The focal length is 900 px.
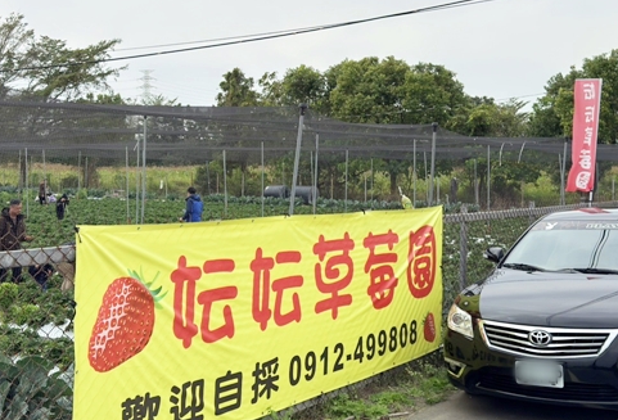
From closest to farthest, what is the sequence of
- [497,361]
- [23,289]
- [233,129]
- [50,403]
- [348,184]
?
[50,403]
[497,361]
[23,289]
[233,129]
[348,184]

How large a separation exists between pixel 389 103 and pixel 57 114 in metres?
33.2

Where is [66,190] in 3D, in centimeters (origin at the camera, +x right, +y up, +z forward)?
(-907, 72, 3333)

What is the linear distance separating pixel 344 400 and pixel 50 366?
2521 mm

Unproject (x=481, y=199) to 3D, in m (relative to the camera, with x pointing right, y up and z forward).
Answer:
(5.98, 0.38, 31.54)

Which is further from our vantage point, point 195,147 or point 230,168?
point 230,168

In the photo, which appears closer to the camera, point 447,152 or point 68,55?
point 447,152

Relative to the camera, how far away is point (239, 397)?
5.50 metres

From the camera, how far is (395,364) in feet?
23.9

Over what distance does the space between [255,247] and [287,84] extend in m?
48.6

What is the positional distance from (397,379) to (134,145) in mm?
18935

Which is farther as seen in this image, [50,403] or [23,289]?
[23,289]

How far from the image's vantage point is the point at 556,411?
6629 millimetres

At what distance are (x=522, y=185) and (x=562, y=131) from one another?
22810 mm

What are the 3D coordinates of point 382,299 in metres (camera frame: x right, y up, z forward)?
(0.57, -0.69, 7.07)

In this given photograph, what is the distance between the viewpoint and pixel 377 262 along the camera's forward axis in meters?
7.02

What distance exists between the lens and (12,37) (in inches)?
1929

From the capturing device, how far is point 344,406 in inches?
255

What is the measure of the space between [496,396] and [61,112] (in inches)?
379

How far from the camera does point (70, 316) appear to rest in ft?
16.5

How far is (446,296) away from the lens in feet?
28.1

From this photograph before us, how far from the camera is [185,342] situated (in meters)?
5.03

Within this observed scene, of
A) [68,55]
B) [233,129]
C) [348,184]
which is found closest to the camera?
[233,129]
